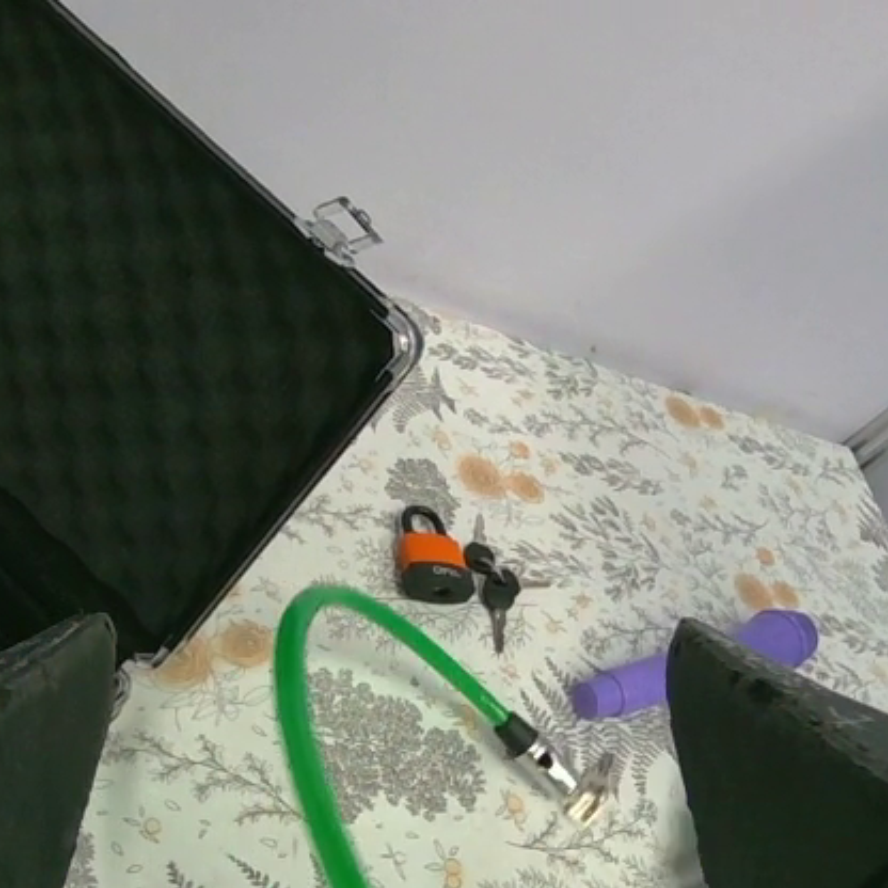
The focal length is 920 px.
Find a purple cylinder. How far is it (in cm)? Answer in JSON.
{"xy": [780, 630], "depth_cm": 68.0}
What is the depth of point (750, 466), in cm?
87.7
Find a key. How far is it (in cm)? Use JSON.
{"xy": [502, 581], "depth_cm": 62.3}
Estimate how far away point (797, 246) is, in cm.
78.3
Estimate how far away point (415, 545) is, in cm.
59.3
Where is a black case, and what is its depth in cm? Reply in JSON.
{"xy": [82, 353], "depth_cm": 42.4}
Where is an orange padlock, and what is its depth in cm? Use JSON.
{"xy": [434, 564], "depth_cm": 58.5}
